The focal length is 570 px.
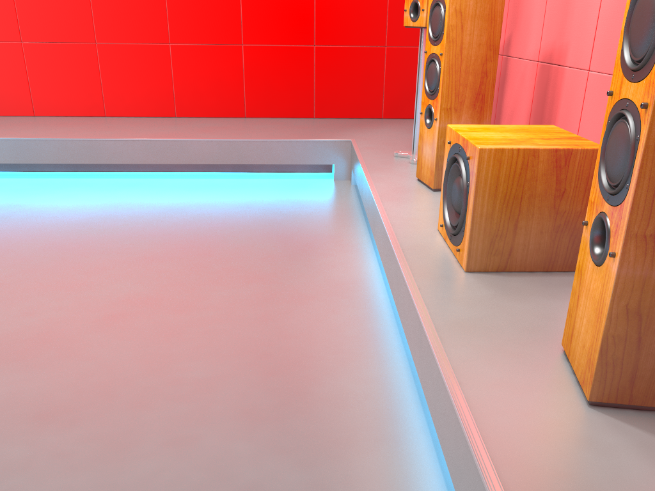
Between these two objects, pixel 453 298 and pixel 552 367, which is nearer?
pixel 552 367

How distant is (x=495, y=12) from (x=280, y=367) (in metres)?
1.56

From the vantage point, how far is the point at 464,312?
1396mm

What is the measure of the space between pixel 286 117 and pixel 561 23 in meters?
2.18

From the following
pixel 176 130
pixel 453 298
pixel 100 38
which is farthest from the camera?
pixel 100 38

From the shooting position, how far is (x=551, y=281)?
1.57 metres

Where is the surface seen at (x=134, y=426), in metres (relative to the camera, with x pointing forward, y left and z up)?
(1.37, 0.47, -0.44)

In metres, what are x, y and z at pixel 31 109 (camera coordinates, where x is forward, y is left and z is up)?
(4.04, 2.11, 0.97)

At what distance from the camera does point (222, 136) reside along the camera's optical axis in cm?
345

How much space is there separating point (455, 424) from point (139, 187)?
2.68m

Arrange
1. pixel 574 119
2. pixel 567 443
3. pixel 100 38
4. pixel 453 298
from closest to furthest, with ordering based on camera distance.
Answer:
pixel 567 443 → pixel 453 298 → pixel 574 119 → pixel 100 38

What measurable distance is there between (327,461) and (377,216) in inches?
44.2

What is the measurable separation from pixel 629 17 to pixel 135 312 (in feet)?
5.26

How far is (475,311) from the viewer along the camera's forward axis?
1406mm

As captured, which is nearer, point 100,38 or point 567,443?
point 567,443

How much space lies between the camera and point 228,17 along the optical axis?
12.7ft

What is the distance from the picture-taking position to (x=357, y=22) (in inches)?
154

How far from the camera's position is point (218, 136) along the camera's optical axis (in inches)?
136

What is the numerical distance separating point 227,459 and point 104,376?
50cm

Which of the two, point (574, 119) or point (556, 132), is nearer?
point (556, 132)

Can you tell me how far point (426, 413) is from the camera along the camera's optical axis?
56.0 inches

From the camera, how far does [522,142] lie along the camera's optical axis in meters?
1.56

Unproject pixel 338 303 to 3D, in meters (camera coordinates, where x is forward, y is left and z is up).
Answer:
(1.97, -0.04, -0.20)
